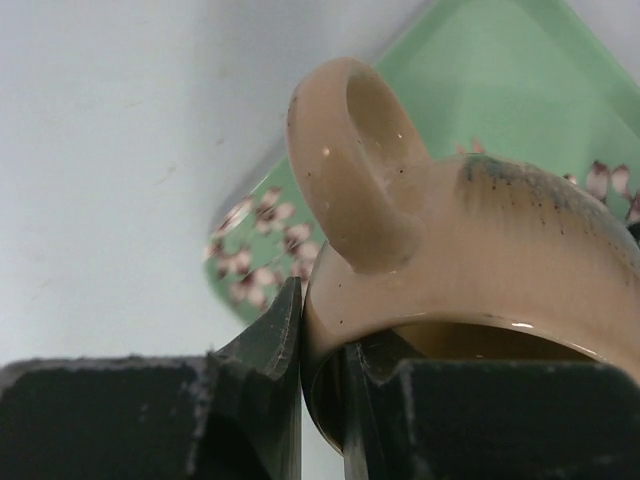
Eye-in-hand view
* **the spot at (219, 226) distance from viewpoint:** 30.1 cm
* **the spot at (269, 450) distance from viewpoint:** 6.5 cm
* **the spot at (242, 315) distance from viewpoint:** 32.5 cm
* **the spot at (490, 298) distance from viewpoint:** 7.4 cm
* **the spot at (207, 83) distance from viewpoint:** 29.1 cm
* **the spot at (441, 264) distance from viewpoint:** 7.9 cm
